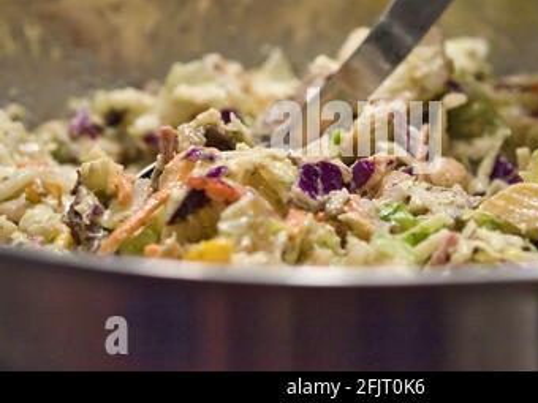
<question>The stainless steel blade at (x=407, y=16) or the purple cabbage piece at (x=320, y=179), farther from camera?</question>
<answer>the stainless steel blade</answer>
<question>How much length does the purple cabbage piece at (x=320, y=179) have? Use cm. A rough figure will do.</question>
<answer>~2cm</answer>
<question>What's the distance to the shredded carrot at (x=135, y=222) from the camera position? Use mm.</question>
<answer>~773mm</answer>
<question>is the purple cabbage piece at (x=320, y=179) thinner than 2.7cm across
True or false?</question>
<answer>true</answer>
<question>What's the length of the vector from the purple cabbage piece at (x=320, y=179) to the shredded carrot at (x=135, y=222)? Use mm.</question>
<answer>~78mm</answer>
